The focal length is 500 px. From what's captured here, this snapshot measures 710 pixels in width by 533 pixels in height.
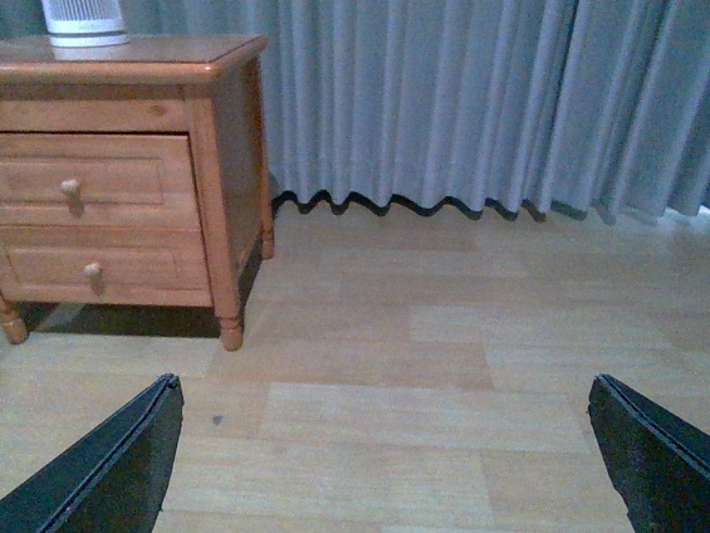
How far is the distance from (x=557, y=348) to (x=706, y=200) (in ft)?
2.400

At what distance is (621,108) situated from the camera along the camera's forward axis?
3.999 feet

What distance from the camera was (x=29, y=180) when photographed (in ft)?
2.462

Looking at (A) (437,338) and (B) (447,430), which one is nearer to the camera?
(B) (447,430)

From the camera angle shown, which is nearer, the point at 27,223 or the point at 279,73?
the point at 27,223

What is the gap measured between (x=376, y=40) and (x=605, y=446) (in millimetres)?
1163

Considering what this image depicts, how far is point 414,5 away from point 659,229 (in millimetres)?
910

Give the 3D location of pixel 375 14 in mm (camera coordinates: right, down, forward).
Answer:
(43, -549, 1104)

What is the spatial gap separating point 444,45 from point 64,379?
3.339 ft

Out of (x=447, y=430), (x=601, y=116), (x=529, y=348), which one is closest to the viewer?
(x=447, y=430)

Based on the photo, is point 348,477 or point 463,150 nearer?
point 348,477

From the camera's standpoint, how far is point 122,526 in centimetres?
7.7

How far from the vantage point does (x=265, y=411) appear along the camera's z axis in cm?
80.1

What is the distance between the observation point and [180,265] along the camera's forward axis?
821mm

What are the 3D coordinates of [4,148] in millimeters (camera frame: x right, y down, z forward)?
(-519, -174, 726)

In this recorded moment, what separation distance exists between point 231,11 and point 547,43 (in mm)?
690

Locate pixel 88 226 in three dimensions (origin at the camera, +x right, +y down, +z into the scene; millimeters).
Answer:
(-427, -63, 789)

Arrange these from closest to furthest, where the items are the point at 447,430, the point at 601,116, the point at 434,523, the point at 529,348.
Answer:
the point at 434,523 → the point at 447,430 → the point at 529,348 → the point at 601,116

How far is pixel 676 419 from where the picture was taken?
8.5cm

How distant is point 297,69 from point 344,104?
14.0 cm

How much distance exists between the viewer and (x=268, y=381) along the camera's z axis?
86.0cm

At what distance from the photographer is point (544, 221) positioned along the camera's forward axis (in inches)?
56.72

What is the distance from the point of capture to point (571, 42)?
1103 millimetres
